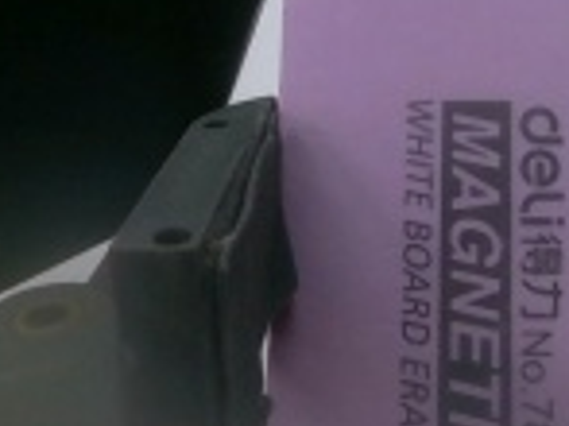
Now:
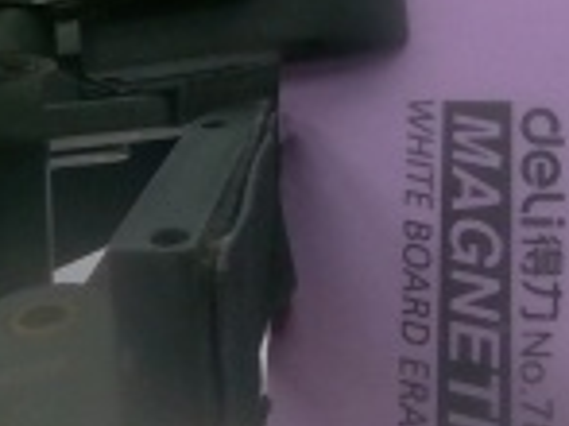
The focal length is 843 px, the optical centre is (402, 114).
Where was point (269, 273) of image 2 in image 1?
on the gripper
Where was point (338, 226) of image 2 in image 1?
moved
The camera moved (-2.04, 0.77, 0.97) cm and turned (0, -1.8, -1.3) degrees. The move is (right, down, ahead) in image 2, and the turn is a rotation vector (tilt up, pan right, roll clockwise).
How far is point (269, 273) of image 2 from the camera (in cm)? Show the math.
Match in image 1: it moves with the camera, so can't triangulate
Depth ≈ 8.7 cm
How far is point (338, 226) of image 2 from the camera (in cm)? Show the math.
Match in image 1: it moved, so can't triangulate
Depth ≈ 9.2 cm
